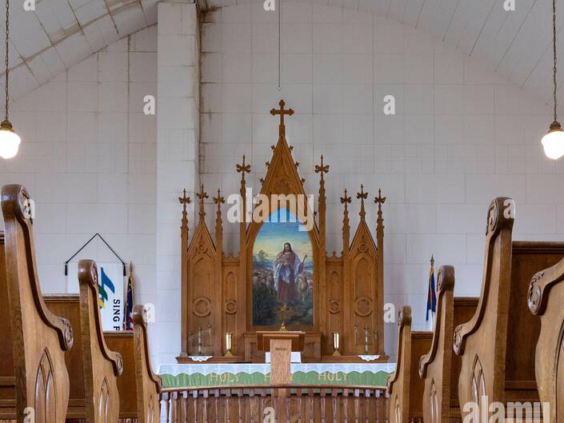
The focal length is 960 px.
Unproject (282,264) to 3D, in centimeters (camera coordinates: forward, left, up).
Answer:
(1305, -1, -72)

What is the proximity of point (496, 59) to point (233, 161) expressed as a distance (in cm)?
396

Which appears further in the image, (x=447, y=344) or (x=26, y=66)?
(x=26, y=66)

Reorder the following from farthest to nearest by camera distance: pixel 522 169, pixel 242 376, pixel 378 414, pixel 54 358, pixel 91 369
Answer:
pixel 522 169 > pixel 242 376 > pixel 378 414 > pixel 91 369 > pixel 54 358

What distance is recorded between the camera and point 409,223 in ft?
45.0

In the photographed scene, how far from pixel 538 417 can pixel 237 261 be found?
9276mm

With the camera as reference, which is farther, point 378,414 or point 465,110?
point 465,110

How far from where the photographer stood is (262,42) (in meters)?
14.2

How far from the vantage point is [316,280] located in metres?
12.9

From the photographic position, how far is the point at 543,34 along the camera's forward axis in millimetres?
12002

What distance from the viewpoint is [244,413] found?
805 centimetres

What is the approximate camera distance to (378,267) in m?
12.9

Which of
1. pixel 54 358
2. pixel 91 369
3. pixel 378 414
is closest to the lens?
pixel 54 358

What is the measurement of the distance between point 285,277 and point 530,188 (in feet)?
12.3

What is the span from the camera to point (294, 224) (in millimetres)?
13193

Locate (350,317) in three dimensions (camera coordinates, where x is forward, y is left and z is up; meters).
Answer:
(12.84, -0.91, -1.41)

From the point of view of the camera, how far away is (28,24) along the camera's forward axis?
38.9ft

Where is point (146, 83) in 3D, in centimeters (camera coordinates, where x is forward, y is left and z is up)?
(1397, 196, 184)

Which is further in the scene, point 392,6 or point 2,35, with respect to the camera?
point 392,6

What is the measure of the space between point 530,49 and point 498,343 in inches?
383

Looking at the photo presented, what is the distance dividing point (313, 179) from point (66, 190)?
350 cm

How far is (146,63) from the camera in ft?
46.0

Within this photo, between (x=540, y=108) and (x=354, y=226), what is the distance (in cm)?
314
